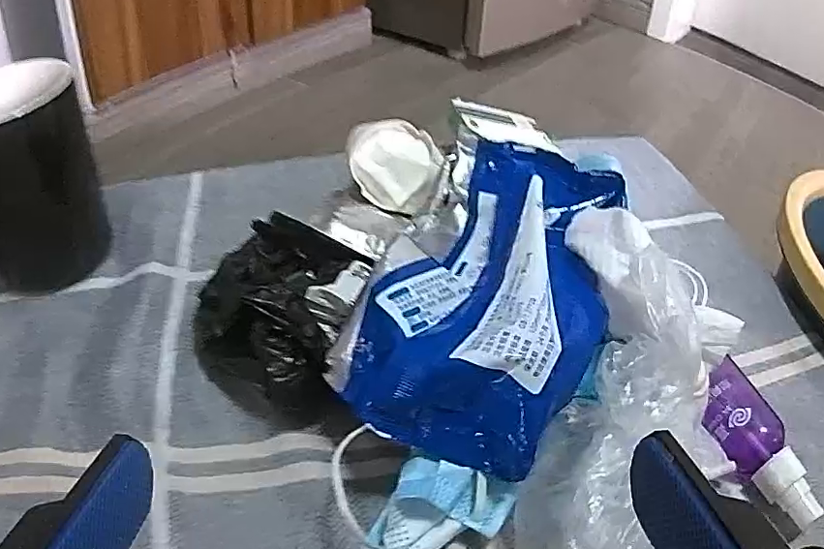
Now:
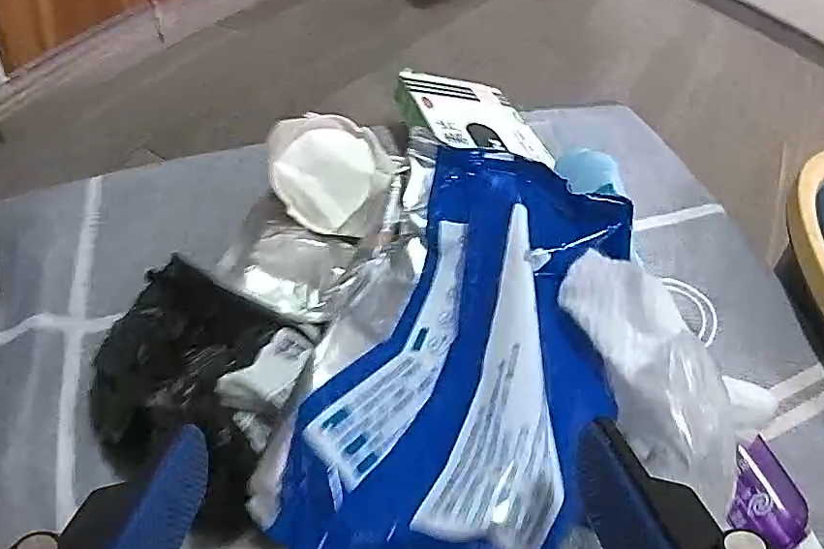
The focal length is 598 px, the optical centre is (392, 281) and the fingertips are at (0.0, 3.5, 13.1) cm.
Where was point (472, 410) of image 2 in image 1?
[496, 297]
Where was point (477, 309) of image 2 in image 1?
[503, 244]
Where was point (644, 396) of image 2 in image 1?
[627, 300]
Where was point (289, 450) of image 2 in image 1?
[360, 324]
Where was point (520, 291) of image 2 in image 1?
[533, 224]
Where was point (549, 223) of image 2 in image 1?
[560, 193]
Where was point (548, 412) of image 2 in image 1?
[551, 294]
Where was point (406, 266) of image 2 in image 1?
[452, 223]
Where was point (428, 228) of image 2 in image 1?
[470, 197]
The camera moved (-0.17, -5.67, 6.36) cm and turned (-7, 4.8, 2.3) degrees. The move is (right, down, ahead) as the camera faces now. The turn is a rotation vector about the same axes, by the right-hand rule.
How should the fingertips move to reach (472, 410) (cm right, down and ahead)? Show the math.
Same point in image 1: (496, 297)
Lens distortion: small
Without the rotation = (496, 297) rotated by (7, -4.8, -2.3) degrees = (444, 221)
Shift in y = 221 - 410 = -189 px
Pixels from centre = 221 - 281 = -60 px
Depth = (focal length * move down - pixels from centre * move ahead) / shift = (598 * (-5.67) - (-60) * 6.36) / (-189) = (-3390.66 - (-381.6)) / (-189) = -3009.06 / (-189) = 15.9 cm
Right of the camera = (x - centre x) * depth / focal length = (472 - 392) * 15.9 / 598 = 2.1 cm
Down from the camera = (y - centre y) * depth / focal length = (410 - 281) * 15.9 / 598 = 3.4 cm
Offset = (right, down, depth) - fingertips = (2.1, 3.4, 15.9) - (0.0, 3.5, 13.1) = (2.1, -0.1, 2.8) cm
Between the fingers? no
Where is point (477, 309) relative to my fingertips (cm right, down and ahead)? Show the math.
Same point in image 1: (503, 244)
Lens distortion: small
Without the rotation = (503, 244) rotated by (7, -4.8, -2.3) degrees = (450, 167)
Shift in y = 167 - 309 = -142 px
Pixels from centre = 167 - 281 = -114 px
Depth = (focal length * move down - pixels from centre * move ahead) / shift = (598 * (-5.67) - (-114) * 6.36) / (-142) = (-3390.66 - (-725.04)) / (-142) = -2665.62 / (-142) = 18.8 cm
Right of the camera = (x - centre x) * depth / focal length = (477 - 392) * 18.8 / 598 = 2.7 cm
Down from the camera = (y - centre y) * depth / focal length = (309 - 281) * 18.8 / 598 = 0.9 cm
Offset = (right, down, depth) - fingertips = (2.7, 0.9, 18.8) - (0.0, 3.5, 13.1) = (2.7, -2.6, 5.7) cm
Between the fingers? no
